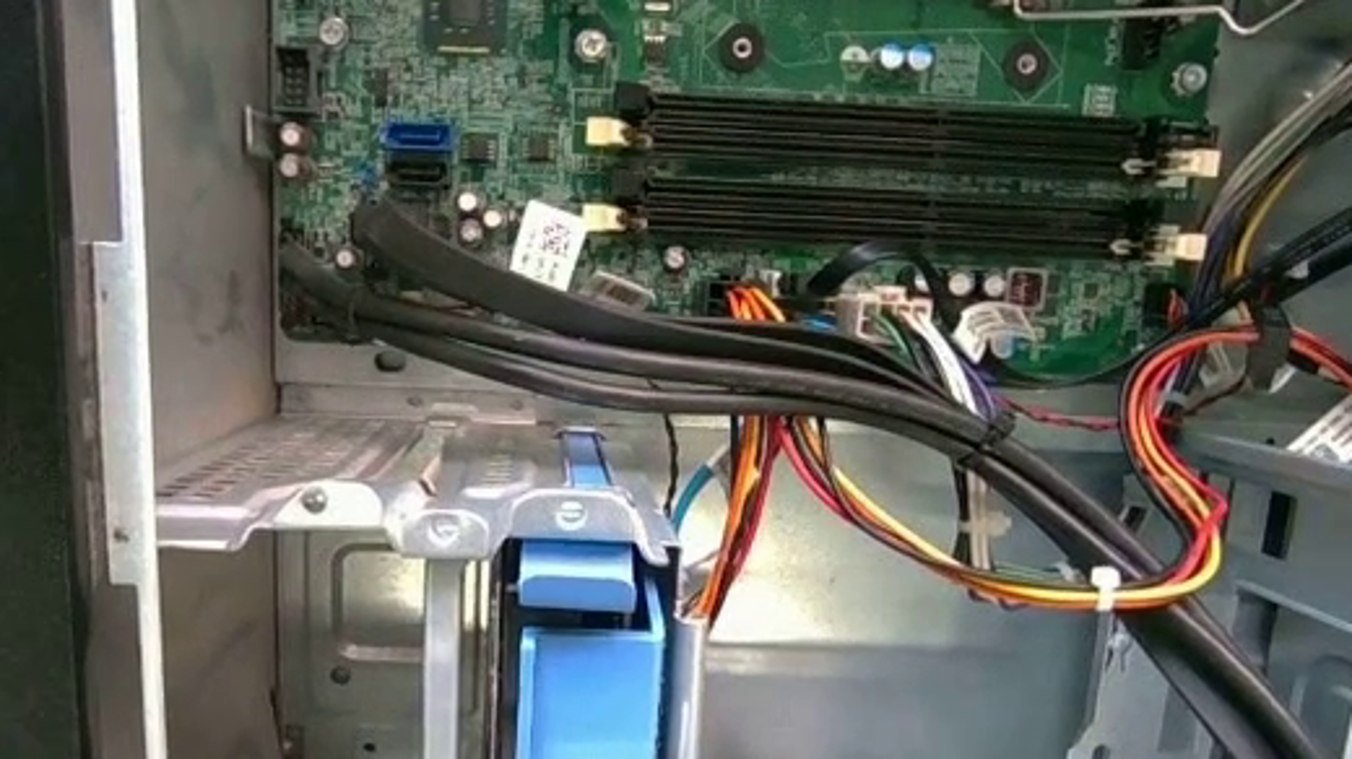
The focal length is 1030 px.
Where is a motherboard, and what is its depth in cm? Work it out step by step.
Location: (757, 76)
Edges: (282, 126), (1205, 126)
Span in pixels = 1205 - 282 = 923 px
Physical span ≈ 23.7 cm
Distance from the camera = focal length · physical span / span in pixels = 1030 · 23.7 / 923 = 26.4 cm
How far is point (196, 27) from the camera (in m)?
0.214
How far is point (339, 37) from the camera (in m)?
0.260
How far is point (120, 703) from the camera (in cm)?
14.0
